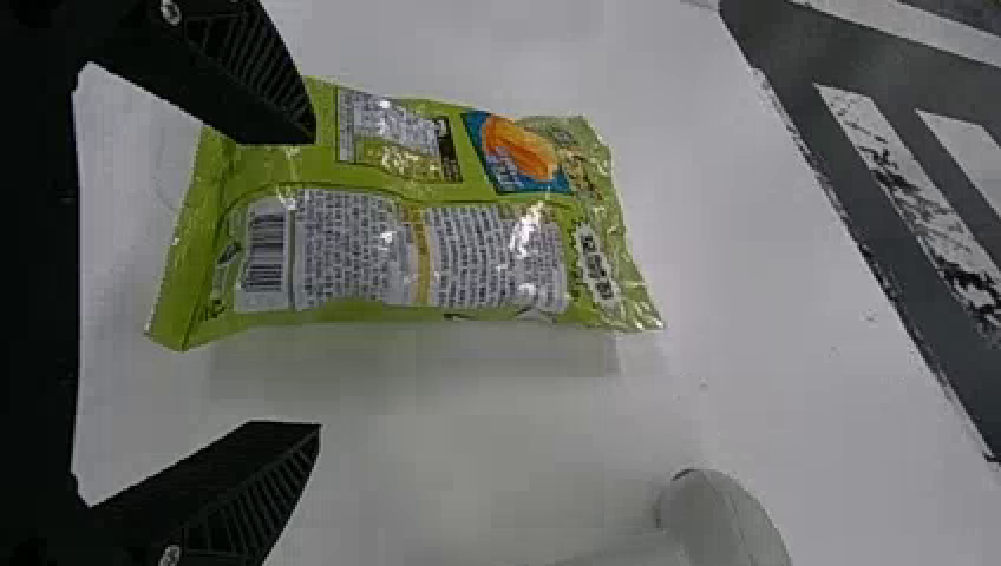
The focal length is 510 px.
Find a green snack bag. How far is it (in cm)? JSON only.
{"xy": [440, 218], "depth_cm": 24.7}
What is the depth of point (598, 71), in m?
0.458
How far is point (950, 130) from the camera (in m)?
2.714
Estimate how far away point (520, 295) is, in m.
0.247
